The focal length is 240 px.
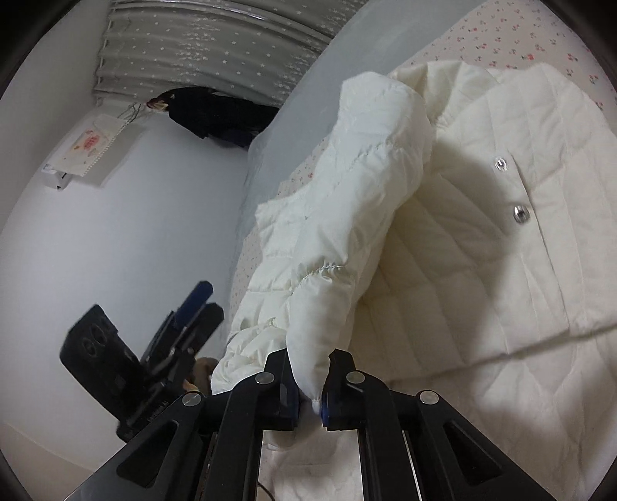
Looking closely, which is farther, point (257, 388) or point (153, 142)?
point (153, 142)

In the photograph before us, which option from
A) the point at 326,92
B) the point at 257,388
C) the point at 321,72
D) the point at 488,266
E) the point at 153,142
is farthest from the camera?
the point at 153,142

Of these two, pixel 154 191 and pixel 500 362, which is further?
pixel 154 191

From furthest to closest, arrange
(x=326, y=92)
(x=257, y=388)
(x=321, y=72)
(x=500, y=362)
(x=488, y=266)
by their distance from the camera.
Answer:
(x=321, y=72) > (x=326, y=92) > (x=488, y=266) > (x=500, y=362) > (x=257, y=388)

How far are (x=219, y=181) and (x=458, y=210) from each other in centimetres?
202.4

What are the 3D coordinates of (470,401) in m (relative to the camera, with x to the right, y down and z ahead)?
(0.112, 0.091, 0.120)

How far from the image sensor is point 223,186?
182.8cm

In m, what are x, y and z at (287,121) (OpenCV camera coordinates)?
(-0.100, -0.663, 0.892)

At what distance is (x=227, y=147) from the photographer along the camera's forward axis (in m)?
1.987

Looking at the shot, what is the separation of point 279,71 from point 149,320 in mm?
2182

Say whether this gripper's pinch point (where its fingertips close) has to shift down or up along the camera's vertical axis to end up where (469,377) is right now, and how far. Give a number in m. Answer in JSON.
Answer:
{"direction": "down", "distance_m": 0.039}

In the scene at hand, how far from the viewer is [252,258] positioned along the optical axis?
718 millimetres

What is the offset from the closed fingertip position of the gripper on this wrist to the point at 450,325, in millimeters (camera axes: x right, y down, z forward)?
(103, 4, 22)

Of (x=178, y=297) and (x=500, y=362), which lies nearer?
(x=500, y=362)

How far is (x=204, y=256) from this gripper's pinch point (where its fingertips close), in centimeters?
162.0

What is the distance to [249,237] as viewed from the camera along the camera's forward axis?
0.826 m

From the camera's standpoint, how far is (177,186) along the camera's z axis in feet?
5.256

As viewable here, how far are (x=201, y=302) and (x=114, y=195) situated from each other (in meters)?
1.888

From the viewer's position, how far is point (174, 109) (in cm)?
154.9

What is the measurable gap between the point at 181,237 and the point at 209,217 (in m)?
0.278

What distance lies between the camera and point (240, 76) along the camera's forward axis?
4.902 feet

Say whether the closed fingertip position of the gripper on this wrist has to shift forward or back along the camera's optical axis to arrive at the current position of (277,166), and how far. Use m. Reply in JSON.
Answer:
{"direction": "forward", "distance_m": 0.652}

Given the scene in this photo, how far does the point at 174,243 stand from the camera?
1.469m

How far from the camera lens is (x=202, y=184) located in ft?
5.672

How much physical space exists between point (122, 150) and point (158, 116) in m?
0.578

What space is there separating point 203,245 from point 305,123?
1.236 metres

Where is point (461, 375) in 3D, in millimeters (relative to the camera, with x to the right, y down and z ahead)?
(110, 76, 135)
